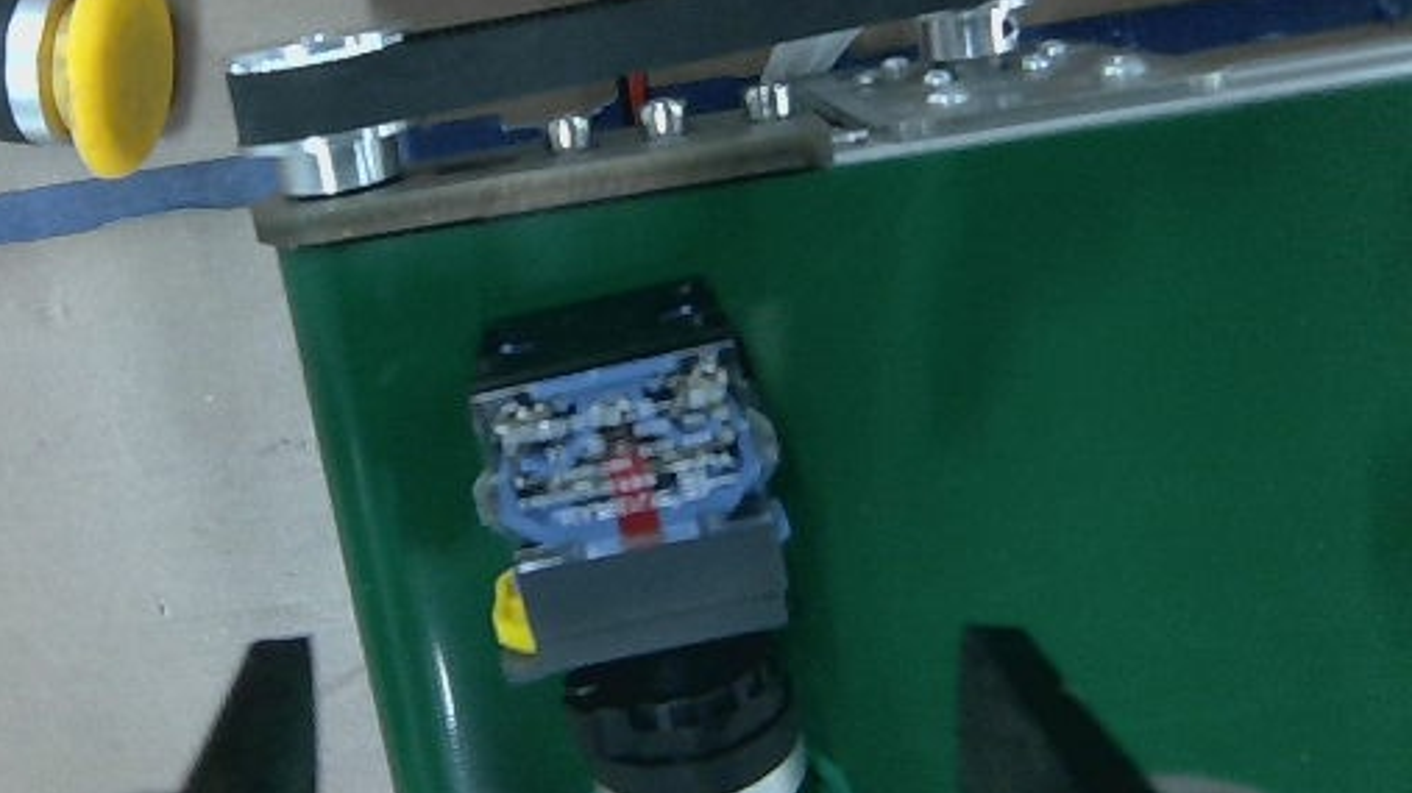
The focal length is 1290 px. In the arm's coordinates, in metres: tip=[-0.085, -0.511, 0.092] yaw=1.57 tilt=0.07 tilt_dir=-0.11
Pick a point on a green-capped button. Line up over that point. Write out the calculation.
Green-capped button: at (633, 563)
Where the gripper would land: (623, 637)
Error right in the picture ≈ 0.001 m
Error up in the picture ≈ 0.011 m
Picture right, in the arm's axes = (cos(yaw), sin(yaw)) = (cos(1.57), sin(1.57)) = (0.001, 1.000)
Picture up, in the arm's axes = (-sin(yaw), cos(yaw)) = (-1.000, 0.001)
Move = error right × picture right + error up × picture up = 0.001 × (0.001, 1.000) + 0.011 × (-1.000, 0.001) = (-0.011, 0.001) m
Goal = tip + move = (-0.085, -0.511) + (-0.011, 0.001) = (-0.096, -0.510) m
Length of the move = √((-0.011)² + 0.001²) = 0.011 m
Lined up before moving (within 0.02 m)? 0.011 < 0.02, so yes
